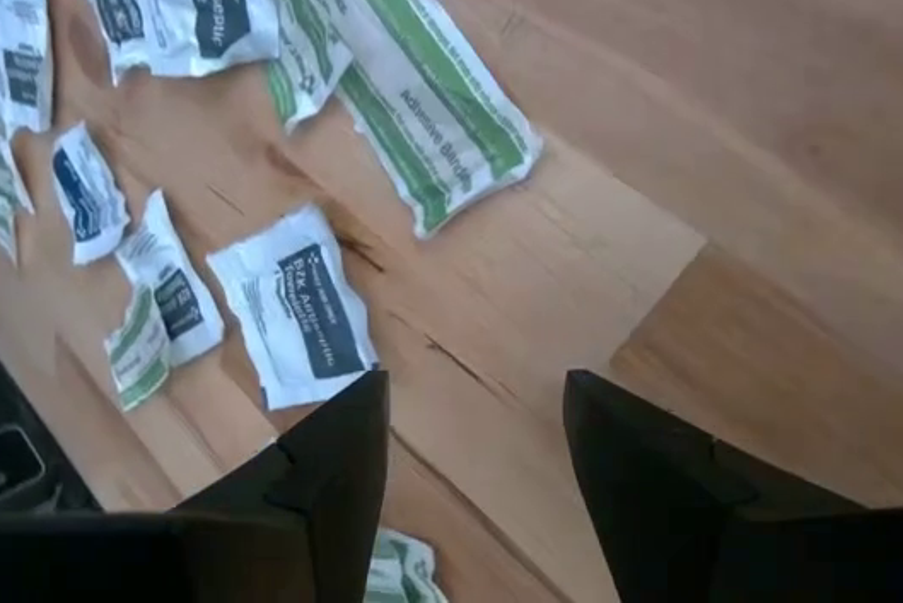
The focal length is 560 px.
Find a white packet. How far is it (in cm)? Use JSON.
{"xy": [89, 195], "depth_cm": 21.8}
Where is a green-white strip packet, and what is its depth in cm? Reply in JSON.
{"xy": [458, 144], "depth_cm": 11.5}
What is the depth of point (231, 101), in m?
0.156
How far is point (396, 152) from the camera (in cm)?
12.5
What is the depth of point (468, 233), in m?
0.121
